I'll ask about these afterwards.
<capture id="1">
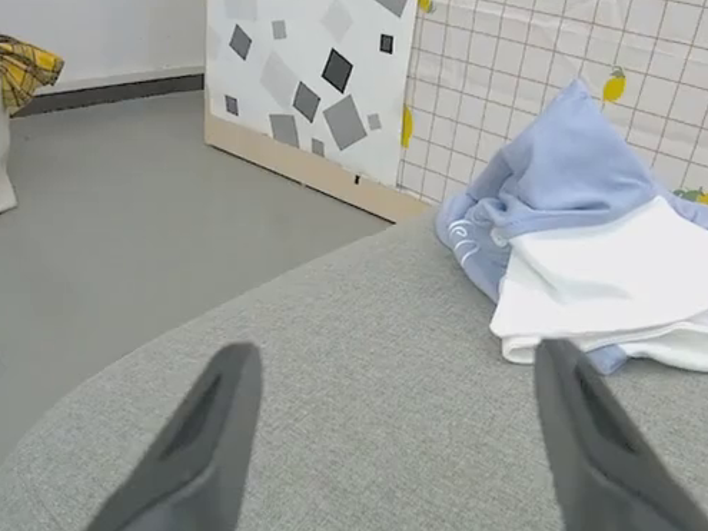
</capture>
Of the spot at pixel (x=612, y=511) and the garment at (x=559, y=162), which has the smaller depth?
The spot at pixel (x=612, y=511)
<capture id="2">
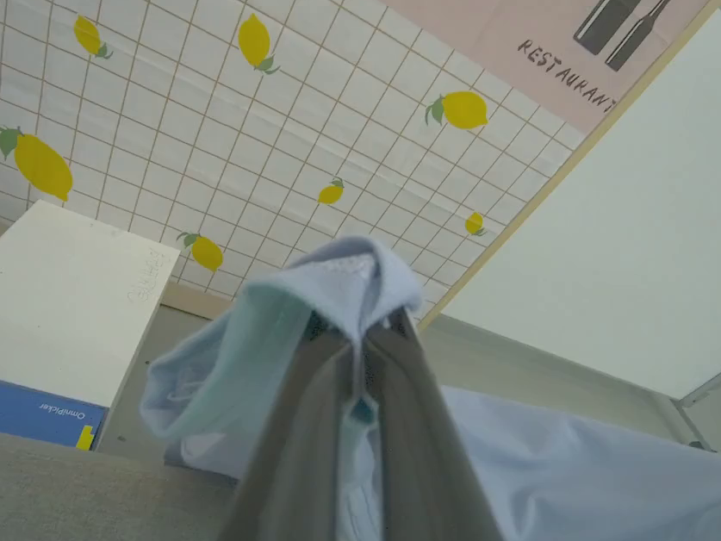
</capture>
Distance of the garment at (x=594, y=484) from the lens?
27.8 cm
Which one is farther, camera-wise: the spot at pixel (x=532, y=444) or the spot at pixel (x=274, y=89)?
The spot at pixel (x=274, y=89)
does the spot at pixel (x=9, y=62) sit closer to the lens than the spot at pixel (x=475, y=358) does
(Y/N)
Y
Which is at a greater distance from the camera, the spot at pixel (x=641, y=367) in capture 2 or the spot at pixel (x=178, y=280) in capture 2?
The spot at pixel (x=641, y=367) in capture 2
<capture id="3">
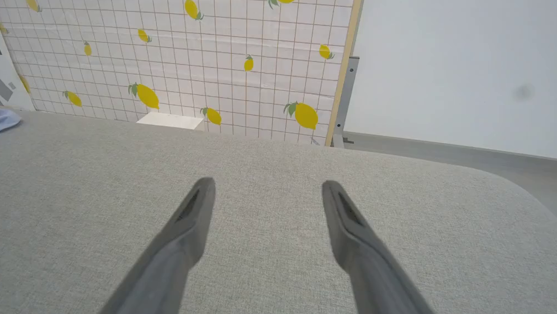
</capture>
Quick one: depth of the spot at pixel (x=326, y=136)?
96.0 cm
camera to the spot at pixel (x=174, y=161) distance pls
36.5 cm
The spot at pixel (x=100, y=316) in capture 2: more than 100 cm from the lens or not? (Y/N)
N
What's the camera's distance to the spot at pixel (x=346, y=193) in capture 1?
145.2 cm
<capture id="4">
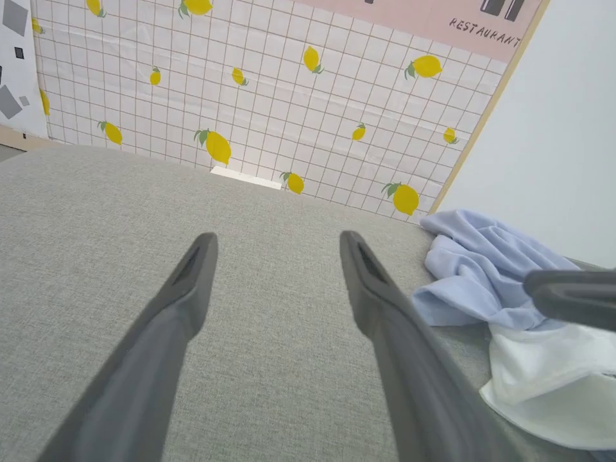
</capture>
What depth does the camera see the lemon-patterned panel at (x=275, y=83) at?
81.7 cm
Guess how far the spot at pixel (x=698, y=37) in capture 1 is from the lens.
96.4 cm
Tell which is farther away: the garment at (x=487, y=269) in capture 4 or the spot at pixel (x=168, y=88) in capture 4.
The spot at pixel (x=168, y=88) in capture 4
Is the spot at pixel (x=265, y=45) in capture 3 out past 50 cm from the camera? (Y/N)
Y
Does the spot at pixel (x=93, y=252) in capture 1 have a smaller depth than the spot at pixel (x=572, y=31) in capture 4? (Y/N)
N
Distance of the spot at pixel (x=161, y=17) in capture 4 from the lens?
73.1 cm
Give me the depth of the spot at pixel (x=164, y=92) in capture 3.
96.0 cm
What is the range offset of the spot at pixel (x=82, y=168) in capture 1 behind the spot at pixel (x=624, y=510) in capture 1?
144.0 cm
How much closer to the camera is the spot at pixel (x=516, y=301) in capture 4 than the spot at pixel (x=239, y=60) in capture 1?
120.3 cm
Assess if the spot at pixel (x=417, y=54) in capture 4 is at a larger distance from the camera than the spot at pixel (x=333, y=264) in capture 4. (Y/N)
Y
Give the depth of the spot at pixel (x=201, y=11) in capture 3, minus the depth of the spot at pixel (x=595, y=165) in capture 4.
-29.7 cm
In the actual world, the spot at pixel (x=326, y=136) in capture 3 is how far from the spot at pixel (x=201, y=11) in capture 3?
56.3 cm
